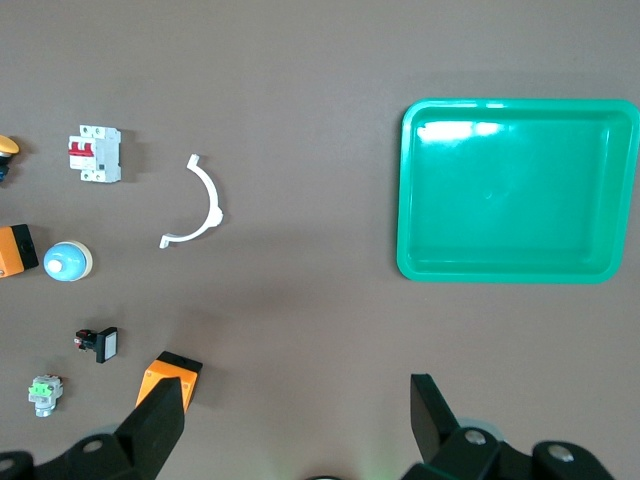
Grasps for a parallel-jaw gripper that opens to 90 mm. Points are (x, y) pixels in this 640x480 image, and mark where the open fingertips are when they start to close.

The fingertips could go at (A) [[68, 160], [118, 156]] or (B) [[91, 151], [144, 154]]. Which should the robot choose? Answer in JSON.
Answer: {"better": "A", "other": "finger_hits_object"}

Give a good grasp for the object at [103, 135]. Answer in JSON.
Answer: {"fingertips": [[65, 148], [120, 160]]}

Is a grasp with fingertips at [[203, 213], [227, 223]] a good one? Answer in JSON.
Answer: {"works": true}

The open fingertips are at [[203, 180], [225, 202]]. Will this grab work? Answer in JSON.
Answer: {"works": false, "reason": "finger_hits_object"}

